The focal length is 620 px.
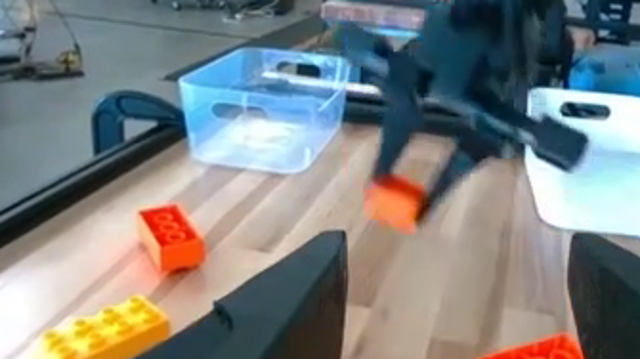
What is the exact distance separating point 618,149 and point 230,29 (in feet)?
14.296

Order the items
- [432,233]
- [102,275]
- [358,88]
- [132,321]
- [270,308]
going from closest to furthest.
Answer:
[270,308], [132,321], [102,275], [432,233], [358,88]

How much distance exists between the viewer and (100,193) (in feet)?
1.916

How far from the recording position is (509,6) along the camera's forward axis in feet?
1.205

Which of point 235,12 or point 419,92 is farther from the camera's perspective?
point 235,12

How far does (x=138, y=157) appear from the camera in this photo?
0.648 meters

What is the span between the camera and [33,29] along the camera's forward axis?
3.957 m

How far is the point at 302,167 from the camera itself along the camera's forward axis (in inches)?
25.53

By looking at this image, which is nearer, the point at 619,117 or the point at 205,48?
the point at 619,117

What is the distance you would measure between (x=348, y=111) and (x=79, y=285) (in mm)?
439

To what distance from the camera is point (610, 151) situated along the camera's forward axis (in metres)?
0.499

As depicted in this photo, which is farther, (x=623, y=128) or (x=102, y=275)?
(x=623, y=128)

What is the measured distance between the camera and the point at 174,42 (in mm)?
4242

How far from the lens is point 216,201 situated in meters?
0.573

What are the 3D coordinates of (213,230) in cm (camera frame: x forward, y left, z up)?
(52.4, 8.4, -4.1)

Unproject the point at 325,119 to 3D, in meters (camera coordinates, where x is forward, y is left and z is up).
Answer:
(0.668, -0.008, 0.065)

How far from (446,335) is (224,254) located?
0.183 m

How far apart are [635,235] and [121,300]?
42.2 centimetres

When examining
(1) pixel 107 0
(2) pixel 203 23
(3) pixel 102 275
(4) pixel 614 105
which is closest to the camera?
(3) pixel 102 275

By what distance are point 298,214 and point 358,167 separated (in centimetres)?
12.8

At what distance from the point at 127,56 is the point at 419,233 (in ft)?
12.157

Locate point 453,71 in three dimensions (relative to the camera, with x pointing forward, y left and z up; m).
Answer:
(0.395, -0.088, 0.071)

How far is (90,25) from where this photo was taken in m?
4.532
